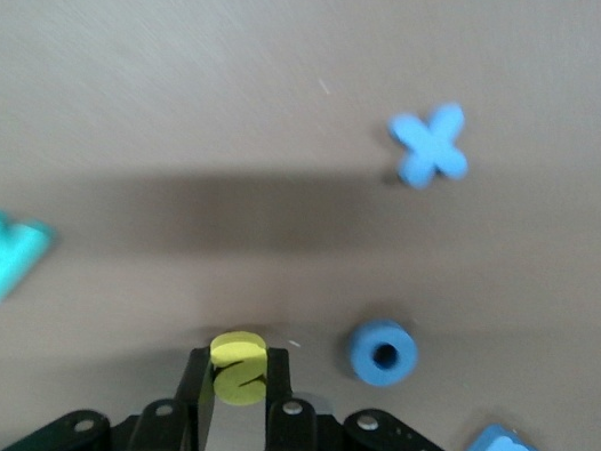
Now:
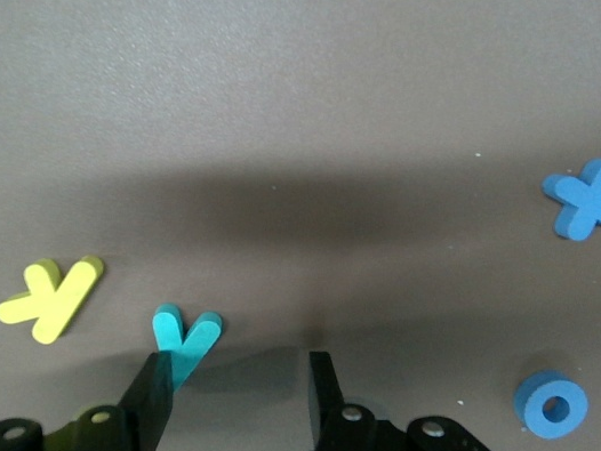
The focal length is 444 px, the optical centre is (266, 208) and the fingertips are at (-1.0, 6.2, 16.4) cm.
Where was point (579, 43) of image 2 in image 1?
[430, 2]
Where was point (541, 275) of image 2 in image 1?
[380, 221]
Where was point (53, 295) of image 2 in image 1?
out of view
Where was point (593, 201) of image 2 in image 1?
[434, 147]
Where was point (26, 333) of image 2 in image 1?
out of view
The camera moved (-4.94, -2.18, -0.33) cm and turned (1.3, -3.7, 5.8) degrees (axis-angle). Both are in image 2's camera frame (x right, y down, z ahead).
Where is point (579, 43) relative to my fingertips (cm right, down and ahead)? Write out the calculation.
In image 1: (430, 2)
Lens distortion: small
Without the rotation = (430, 2) rotated by (-1.3, 3.7, -5.8) degrees = (440, -8)
Shift in x = 440 - 579 = -139 px
Pixels from centre = 440 - 266 = 174 px
Depth = (focal length · move right - pixels from centre · move ahead) / shift = (444 · (-4.94) - 174 · (-0.33)) / (-139) = (-2193.36 - (-57.42)) / (-139) = -2135.94 / (-139) = 15.4 cm
Right of the camera = (x - centre x) · depth / focal length = (579 - 266) · 15.4 / 444 = 10.9 cm
Down from the camera = (y - centre y) · depth / focal length = (43 - 208) · 15.4 / 444 = -5.7 cm
From the fingertips = (right, down, depth) - fingertips = (10.9, -5.7, 15.4) - (-1.0, 6.2, 16.4) = (11.9, -11.9, -1.0) cm
Is that point where the fingertips would close? no
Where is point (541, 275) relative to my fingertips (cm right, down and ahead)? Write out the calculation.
In image 1: (380, 221)
Lens distortion: small
Without the rotation = (380, 221) rotated by (-1.3, 3.7, -5.8) degrees = (412, 218)
Shift in x = 412 - 541 = -129 px
Pixels from centre = 412 - 266 = 146 px
Depth = (focal length · move right - pixels from centre · move ahead) / shift = (444 · (-4.94) - 146 · (-0.33)) / (-129) = (-2193.36 - (-48.18)) / (-129) = -2145.18 / (-129) = 16.6 cm
Right of the camera ≈ 10.4 cm
Down from the camera ≈ 2.6 cm
From the fingertips = (right, down, depth) - fingertips = (10.4, 2.6, 16.6) - (-1.0, 6.2, 16.4) = (11.4, -3.6, 0.2) cm
Is that point where the fingertips would close? no
